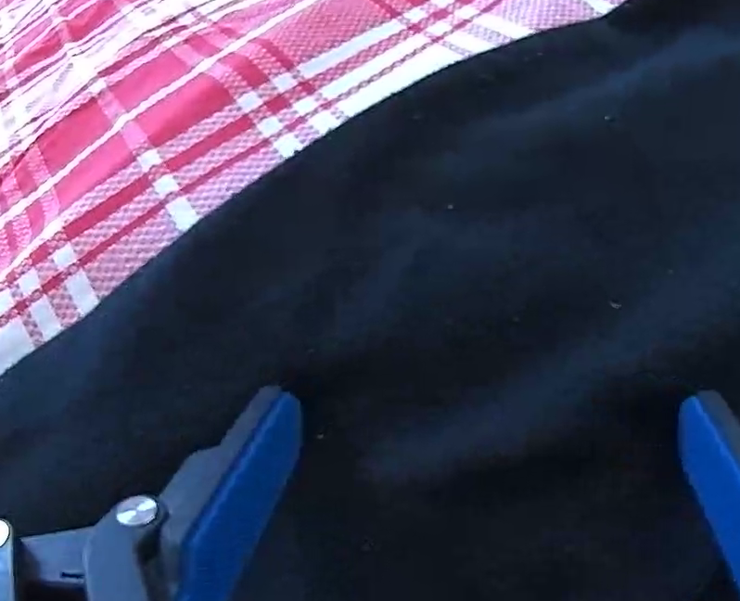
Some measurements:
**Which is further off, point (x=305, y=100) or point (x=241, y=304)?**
Point (x=305, y=100)

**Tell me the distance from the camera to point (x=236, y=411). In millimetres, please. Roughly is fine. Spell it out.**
One hundred seventeen millimetres

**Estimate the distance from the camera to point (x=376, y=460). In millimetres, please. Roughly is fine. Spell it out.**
One hundred eight millimetres

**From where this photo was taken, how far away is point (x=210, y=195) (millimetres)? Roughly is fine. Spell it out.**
One hundred sixty-seven millimetres

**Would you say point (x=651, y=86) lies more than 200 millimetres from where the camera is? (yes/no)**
No

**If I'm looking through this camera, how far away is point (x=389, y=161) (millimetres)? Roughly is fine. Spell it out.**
One hundred forty millimetres

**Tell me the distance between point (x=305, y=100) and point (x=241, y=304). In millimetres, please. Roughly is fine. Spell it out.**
Eighty-seven millimetres

